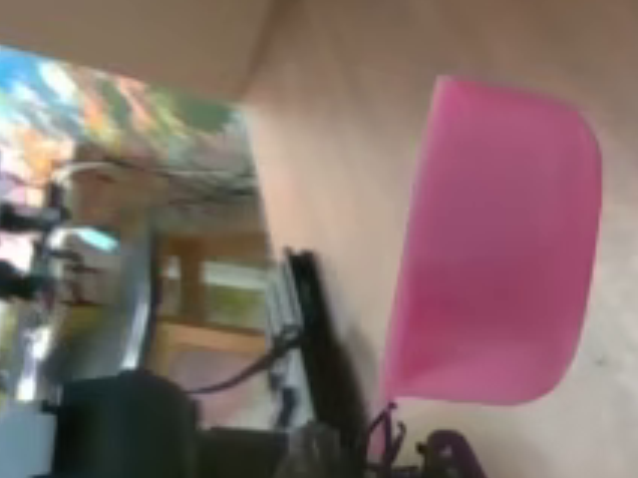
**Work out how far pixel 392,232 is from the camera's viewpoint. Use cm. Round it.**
61 cm

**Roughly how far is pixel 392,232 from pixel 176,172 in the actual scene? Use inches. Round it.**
92 in

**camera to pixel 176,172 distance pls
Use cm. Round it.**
289 cm

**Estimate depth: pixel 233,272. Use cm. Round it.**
219 cm

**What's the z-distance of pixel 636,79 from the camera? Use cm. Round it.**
39 cm

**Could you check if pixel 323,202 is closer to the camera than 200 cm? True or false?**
True

